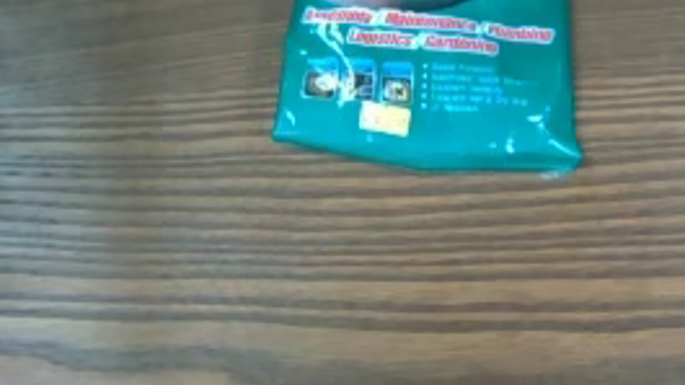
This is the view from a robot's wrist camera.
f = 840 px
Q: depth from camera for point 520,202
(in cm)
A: Approximately 39.2 centimetres.
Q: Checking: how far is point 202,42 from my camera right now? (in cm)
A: Around 40.2 centimetres.
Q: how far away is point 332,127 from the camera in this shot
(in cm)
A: It's 37.5 centimetres away.
